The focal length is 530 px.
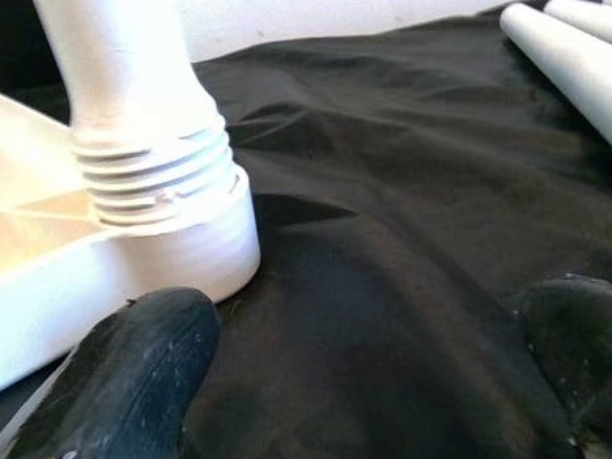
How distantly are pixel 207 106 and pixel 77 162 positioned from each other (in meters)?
0.041

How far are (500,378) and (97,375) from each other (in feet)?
0.338

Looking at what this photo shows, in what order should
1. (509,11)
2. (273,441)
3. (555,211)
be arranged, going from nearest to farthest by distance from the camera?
(273,441), (555,211), (509,11)

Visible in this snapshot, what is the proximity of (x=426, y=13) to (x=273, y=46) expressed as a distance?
0.510 ft

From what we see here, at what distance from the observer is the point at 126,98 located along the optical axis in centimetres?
15.0

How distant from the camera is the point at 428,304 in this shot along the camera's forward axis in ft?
0.543

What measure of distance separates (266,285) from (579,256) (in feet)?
0.359

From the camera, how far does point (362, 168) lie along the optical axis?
0.262m

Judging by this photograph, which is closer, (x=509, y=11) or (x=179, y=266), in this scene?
(x=179, y=266)

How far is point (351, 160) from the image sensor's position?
27.1cm

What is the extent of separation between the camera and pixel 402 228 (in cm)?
21.0

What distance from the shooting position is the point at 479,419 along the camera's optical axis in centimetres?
12.4

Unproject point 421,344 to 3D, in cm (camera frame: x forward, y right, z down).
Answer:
(15.1, 3.4, 3.4)

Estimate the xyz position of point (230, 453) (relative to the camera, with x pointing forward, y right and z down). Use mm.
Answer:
(134, -19, 58)

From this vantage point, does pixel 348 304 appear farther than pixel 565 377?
Yes

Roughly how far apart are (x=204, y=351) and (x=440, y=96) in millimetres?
285

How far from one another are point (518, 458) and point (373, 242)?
9.8 centimetres

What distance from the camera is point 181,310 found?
3.35 inches

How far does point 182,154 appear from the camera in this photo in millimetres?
156

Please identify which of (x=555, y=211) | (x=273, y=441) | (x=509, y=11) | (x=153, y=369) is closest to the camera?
(x=153, y=369)

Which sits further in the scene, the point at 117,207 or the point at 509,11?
the point at 509,11

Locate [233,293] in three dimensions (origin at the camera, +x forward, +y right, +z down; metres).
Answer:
(0.187, -0.025, 0.023)

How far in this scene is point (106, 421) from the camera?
0.062 m
